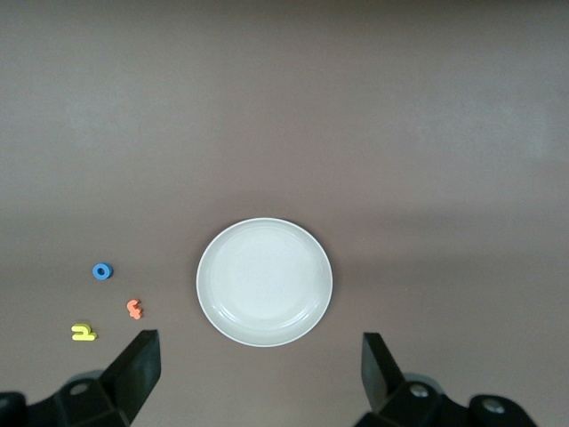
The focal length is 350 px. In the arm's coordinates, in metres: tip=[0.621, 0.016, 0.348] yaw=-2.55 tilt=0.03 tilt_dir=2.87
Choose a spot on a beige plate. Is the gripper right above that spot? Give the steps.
Beige plate: pixel (265, 281)
Going straight down, the gripper lands at: (271, 223)
Error right in the picture: about -0.012 m
Error up in the picture: about -0.091 m
Picture right, in the arm's axes = (cos(yaw), sin(yaw)) = (cos(-2.55), sin(-2.55)) = (-0.830, -0.558)
Picture up, in the arm's axes = (-sin(yaw), cos(yaw)) = (0.558, -0.830)
Move = error right * picture right + error up * picture up = -0.012 * (-0.830, -0.558) + (-0.091) * (0.558, -0.830) = (-0.041, 0.082) m
New position = tip + move = (0.621, 0.016) + (-0.041, 0.082) = (0.580, 0.098) m
Length of the move = sqrt((-0.041)^2 + 0.082^2) = 0.092 m
Lined up (within 0.02 m)? 0.092 >= 0.02, so no
